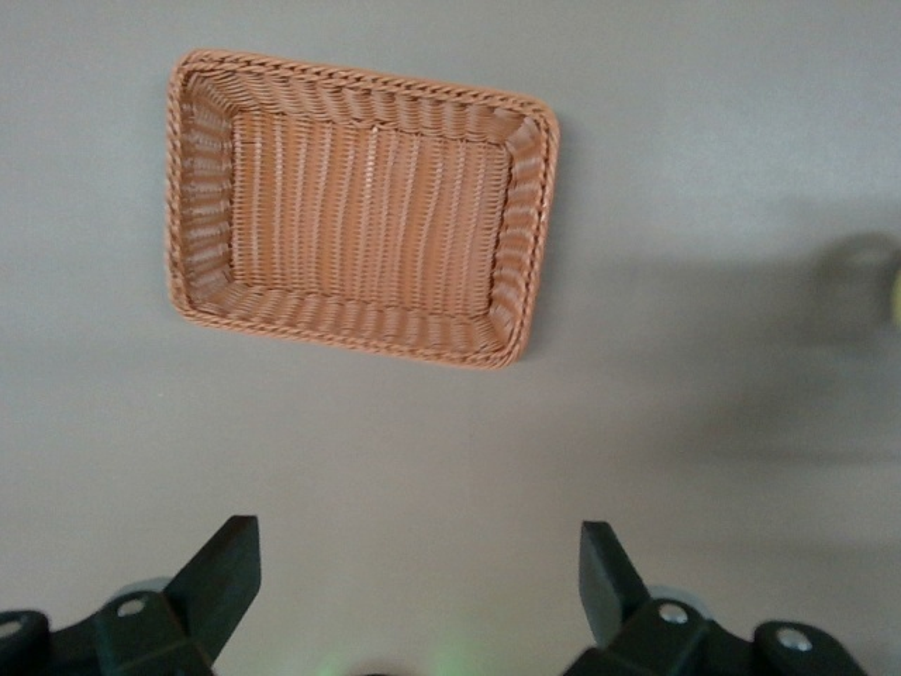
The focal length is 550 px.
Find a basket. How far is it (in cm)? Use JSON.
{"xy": [361, 210], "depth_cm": 55.0}
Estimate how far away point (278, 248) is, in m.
0.563
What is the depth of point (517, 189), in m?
0.524
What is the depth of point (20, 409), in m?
0.616
